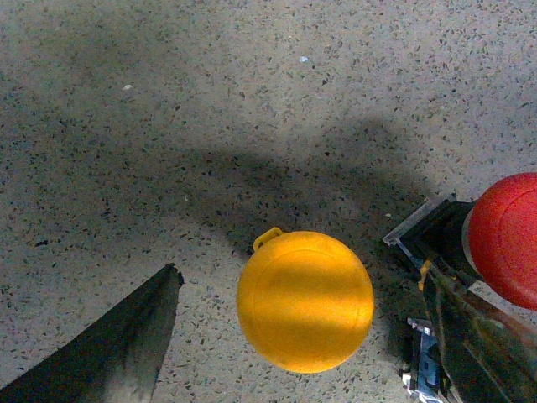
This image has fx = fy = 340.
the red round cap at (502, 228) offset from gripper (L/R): right: 5.4 cm
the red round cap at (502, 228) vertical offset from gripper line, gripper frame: up: 1.9 cm
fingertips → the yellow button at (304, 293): 1.2 cm
